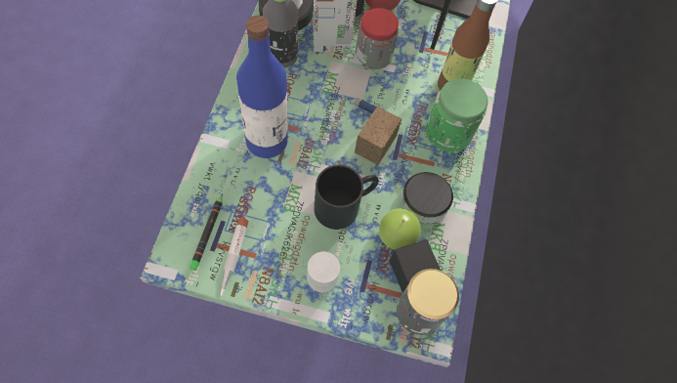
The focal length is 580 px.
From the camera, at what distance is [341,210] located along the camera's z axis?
0.912 m

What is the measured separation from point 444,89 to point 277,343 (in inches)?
38.73

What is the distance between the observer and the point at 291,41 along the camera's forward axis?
1064 mm

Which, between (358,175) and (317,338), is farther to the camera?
(317,338)

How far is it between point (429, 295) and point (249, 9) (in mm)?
1688

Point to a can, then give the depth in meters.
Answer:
(427, 301), 0.825 meters

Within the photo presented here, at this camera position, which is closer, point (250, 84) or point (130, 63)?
point (250, 84)

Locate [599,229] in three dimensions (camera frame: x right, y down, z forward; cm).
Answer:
(44.9, 6.5, 101.3)

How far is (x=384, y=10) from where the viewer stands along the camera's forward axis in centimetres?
107.5

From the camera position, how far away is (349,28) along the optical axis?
1089 millimetres

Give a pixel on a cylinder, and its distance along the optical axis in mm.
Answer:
(322,272), 894 mm

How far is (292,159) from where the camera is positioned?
1.035 meters

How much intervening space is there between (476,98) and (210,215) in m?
0.486

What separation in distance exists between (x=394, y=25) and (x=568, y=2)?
2.644ft

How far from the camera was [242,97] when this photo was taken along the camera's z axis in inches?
34.94

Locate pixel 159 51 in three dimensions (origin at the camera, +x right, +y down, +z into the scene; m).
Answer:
(-0.649, -0.509, 2.099)

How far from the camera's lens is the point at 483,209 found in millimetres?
1907

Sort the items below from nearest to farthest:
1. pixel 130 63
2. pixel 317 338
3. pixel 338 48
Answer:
pixel 338 48 < pixel 317 338 < pixel 130 63

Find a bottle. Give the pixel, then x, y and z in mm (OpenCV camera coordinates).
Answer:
(282, 24), at (-97, -291, 1015)

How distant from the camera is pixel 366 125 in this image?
1.007m

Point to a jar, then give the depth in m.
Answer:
[456,114], 0.966 m
